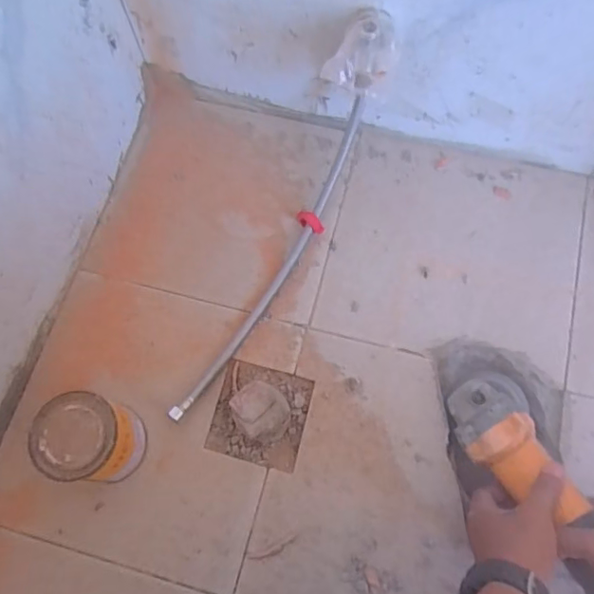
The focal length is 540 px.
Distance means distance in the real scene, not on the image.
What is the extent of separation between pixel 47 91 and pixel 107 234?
0.629 feet

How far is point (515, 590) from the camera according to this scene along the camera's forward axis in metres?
0.41

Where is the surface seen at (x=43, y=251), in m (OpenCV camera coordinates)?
(-0.277, -0.049, 0.585)

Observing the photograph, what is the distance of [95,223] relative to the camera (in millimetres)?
685

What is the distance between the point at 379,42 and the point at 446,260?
0.862 feet

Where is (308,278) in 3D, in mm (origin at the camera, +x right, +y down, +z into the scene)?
(15, -23, 663)

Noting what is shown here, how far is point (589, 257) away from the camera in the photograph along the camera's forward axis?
66.2cm

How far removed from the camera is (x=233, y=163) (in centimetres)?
72.2

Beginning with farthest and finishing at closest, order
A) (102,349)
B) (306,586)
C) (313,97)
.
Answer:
(313,97), (102,349), (306,586)

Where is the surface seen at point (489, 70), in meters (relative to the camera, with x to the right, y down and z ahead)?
(0.211, -0.248, 0.588)

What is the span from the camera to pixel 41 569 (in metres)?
0.56

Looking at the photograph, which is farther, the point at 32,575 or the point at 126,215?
the point at 126,215

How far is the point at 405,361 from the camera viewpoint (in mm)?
619

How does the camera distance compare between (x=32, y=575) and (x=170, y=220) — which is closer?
(x=32, y=575)

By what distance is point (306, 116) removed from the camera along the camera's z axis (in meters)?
0.73

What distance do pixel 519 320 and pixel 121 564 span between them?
517 millimetres

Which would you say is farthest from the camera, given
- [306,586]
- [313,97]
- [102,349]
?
[313,97]

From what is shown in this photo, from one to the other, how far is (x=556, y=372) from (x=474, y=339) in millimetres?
96

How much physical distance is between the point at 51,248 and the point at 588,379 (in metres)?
0.62

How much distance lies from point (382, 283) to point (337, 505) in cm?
26.1

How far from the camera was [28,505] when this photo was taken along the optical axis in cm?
57.4

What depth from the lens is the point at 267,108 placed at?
0.74m
